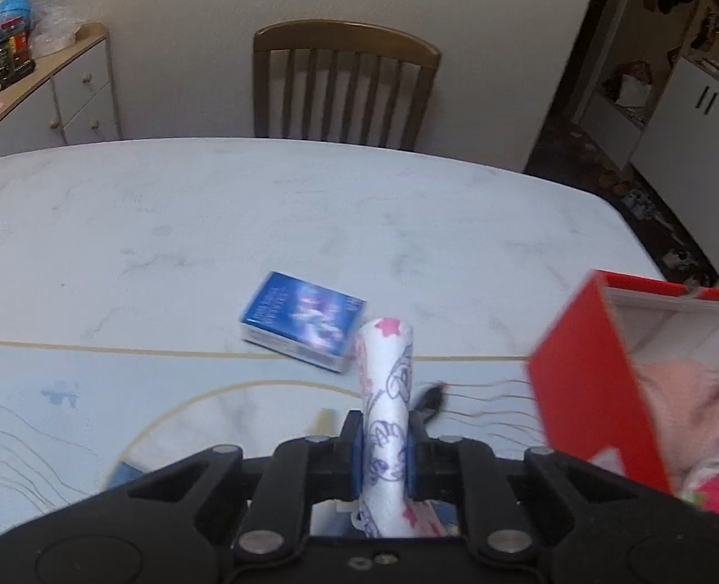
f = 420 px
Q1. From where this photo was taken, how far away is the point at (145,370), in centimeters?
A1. Roughly 26.2 cm.

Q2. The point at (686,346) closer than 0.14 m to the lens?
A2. nope

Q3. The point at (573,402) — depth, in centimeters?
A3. I'd say 23.1 cm.

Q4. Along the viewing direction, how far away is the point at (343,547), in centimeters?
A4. Roughly 5.8 cm.

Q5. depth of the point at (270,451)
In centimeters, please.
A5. That's 23.8 cm.

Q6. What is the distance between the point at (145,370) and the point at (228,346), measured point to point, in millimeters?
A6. It comes to 62 mm.

